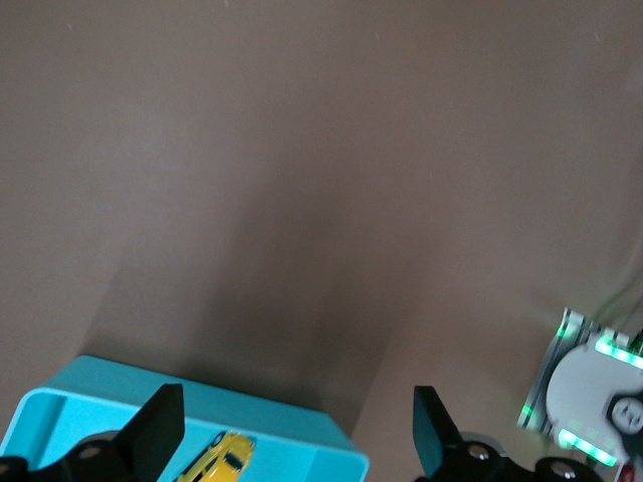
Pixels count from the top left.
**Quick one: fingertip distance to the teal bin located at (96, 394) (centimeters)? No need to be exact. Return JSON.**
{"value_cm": 22}

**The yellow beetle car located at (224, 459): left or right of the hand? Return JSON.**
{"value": "left"}

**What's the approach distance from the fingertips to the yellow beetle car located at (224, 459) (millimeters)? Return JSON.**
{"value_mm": 236}

